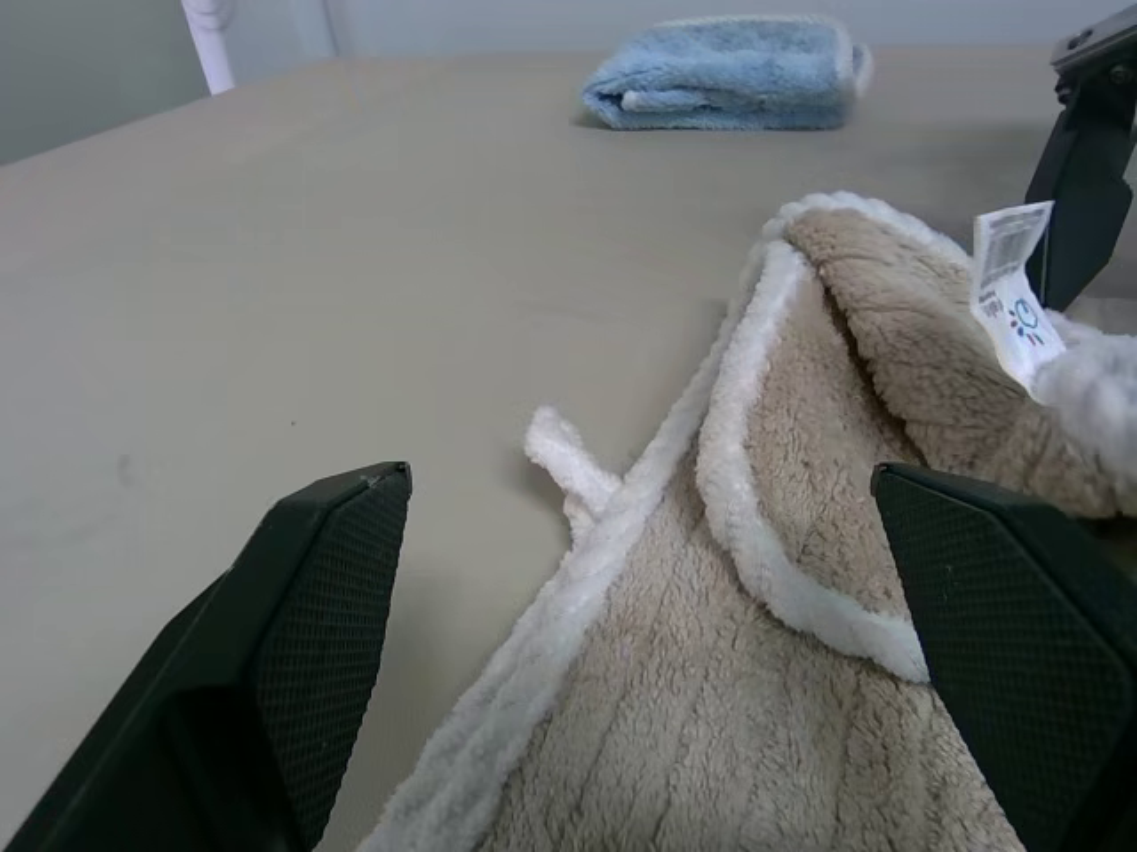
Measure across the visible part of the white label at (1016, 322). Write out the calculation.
Real size ≈ 3.6 cm
Opposite edges: (1006, 210), (1023, 386)
Size in pixels = √((1023 - 1006)² + (386 - 210)²) = 177 px
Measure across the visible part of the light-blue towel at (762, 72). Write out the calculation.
Real size ≈ 16.5 cm
Opposite edges: (596, 72), (871, 72)
Size in pixels = 871 - 596 = 275 px
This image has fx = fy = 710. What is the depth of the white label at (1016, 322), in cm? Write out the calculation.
Depth = focal length · real size / size in pixels = 710 · 3.6 / 177 = 14.4 cm
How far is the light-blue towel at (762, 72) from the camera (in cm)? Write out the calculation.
Depth = focal length · real size / size in pixels = 710 · 16.5 / 275 = 42.6 cm
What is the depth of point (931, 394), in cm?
15.7
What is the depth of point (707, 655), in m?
0.129
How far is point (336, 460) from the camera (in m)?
0.199
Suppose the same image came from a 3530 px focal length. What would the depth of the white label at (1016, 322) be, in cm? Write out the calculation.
Depth = focal length · real size / size in pixels = 3530 · 3.6 / 177 = 71.8 cm
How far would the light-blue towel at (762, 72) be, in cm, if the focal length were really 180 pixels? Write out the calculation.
Depth = focal length · real size / size in pixels = 180 · 16.5 / 275 = 10.8 cm
